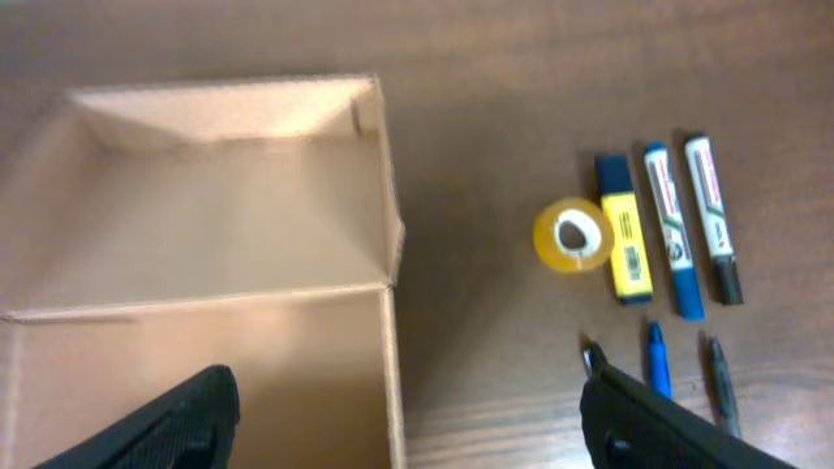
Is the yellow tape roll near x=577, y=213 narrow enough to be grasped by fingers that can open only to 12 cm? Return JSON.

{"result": true}

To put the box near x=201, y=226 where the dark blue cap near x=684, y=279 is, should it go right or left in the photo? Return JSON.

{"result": "right"}

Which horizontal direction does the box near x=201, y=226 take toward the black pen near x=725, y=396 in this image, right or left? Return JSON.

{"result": "right"}

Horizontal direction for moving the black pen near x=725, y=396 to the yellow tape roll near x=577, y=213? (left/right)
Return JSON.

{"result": "left"}

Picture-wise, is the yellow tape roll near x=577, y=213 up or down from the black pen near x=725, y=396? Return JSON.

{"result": "up"}

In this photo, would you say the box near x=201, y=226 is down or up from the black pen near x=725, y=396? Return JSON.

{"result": "up"}

